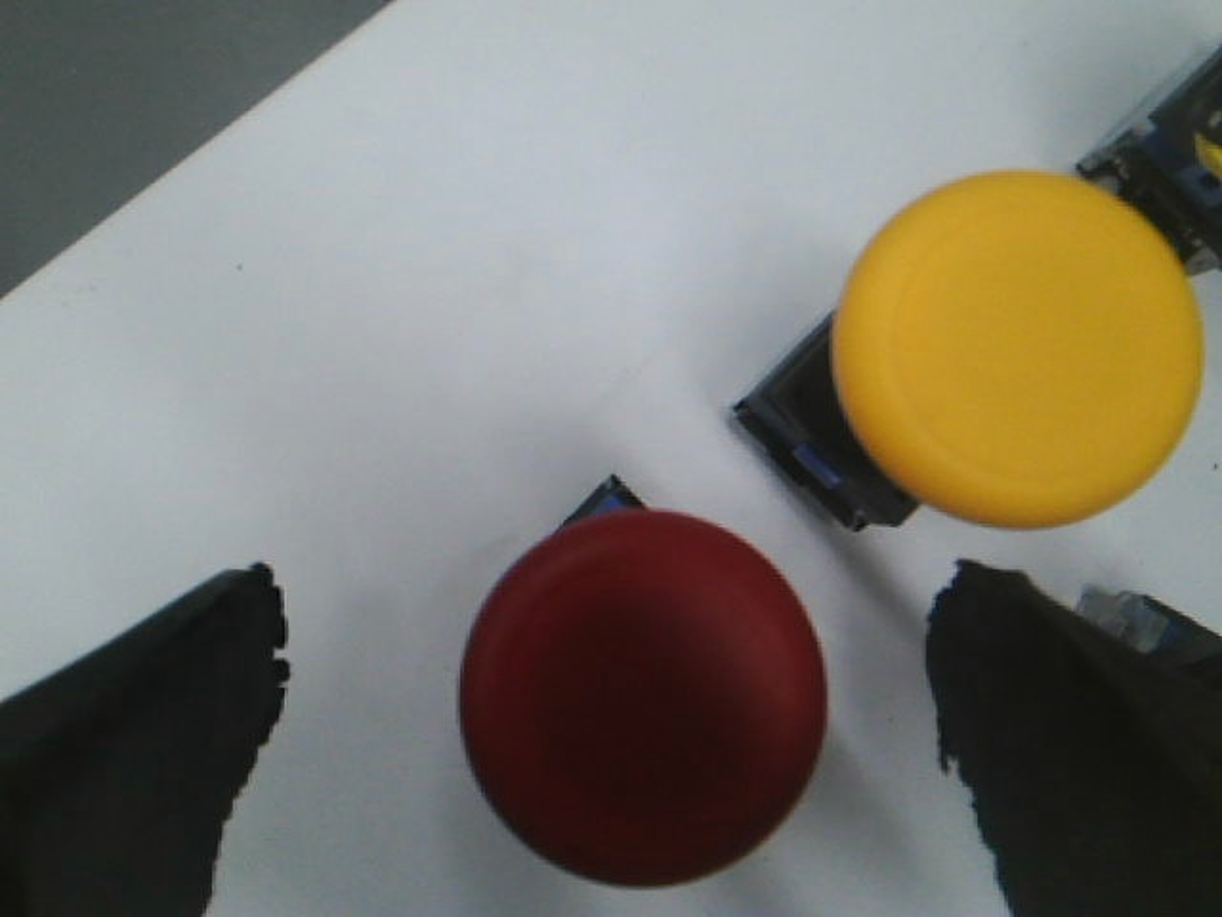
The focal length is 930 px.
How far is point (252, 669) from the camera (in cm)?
10.7
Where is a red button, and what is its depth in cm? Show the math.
Pixel: (642, 702)
Edge pixels: (461, 697), (825, 697)
Span in the image = 825 - 461 = 364 px
True span ≈ 3.8 cm
Distance = focal length * true span / span in the image = 930 * 3.8 / 364 = 9.7 cm
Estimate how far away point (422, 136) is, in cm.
17.7
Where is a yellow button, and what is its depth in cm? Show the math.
Pixel: (1016, 333)
Edge pixels: (1017, 172), (1017, 526)
Span in the image = 526 - 172 = 354 px
True span ≈ 3.8 cm
Distance = focal length * true span / span in the image = 930 * 3.8 / 354 = 10.0 cm
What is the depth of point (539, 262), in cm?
17.5
